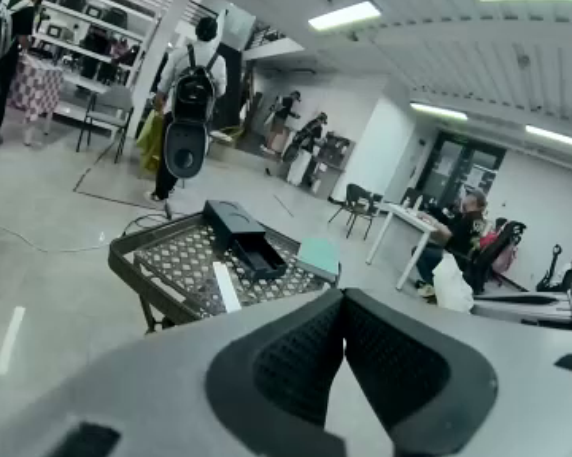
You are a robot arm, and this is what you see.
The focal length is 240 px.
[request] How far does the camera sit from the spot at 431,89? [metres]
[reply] I'd say 3.507 metres.
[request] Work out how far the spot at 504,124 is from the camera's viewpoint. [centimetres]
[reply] The depth is 305.0 centimetres.
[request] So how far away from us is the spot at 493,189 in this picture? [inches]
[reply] 157.3 inches or so.
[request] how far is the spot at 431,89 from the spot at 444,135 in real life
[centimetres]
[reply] About 175.9 centimetres.
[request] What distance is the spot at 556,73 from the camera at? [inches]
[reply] 46.2 inches, roughly.
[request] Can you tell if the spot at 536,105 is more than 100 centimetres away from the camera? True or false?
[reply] true
